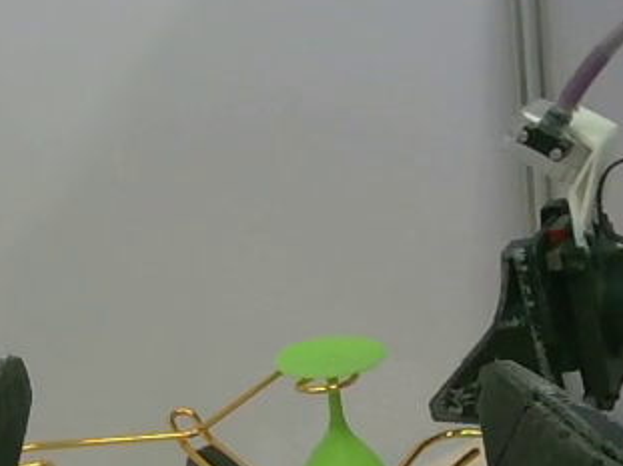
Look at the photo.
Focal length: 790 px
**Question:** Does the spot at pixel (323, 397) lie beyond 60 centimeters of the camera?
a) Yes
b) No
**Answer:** a

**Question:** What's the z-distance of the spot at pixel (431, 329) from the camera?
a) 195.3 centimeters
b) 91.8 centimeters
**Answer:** b

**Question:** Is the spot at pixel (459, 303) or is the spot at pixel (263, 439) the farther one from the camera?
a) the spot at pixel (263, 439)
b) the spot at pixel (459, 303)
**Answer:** b

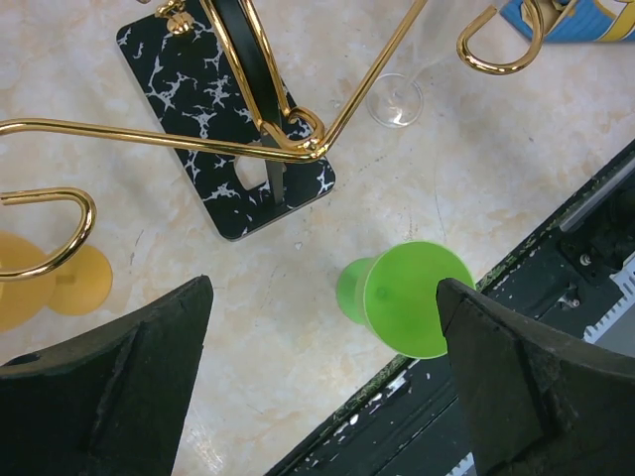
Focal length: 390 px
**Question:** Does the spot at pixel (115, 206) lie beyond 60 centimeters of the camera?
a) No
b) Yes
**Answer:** a

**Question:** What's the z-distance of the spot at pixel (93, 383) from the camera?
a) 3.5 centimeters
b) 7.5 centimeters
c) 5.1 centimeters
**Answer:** b

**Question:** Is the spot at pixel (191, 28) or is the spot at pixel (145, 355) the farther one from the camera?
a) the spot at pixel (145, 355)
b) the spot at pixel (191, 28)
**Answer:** b

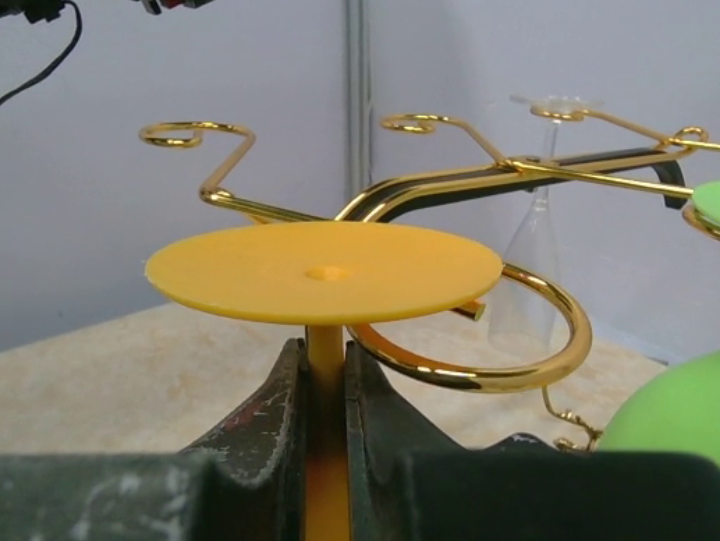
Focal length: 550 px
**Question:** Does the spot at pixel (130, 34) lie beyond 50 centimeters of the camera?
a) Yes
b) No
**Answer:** a

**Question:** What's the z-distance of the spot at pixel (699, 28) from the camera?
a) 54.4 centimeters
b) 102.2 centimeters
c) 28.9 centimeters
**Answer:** a

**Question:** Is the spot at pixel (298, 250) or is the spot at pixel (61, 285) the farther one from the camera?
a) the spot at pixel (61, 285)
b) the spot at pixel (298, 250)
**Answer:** a

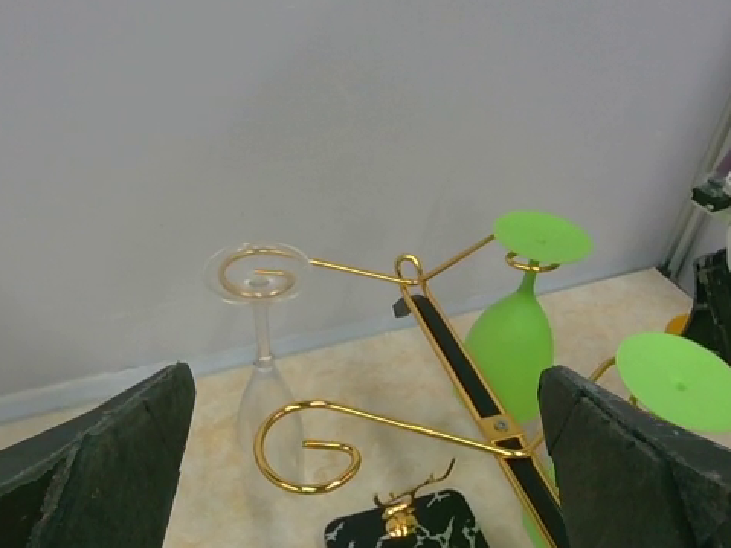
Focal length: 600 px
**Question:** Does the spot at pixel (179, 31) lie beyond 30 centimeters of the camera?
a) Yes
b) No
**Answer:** a

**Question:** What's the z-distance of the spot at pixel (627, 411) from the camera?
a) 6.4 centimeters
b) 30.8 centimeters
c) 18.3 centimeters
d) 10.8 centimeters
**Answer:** d

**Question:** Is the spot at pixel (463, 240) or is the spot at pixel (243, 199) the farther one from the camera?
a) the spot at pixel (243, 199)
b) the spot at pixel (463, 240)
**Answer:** b

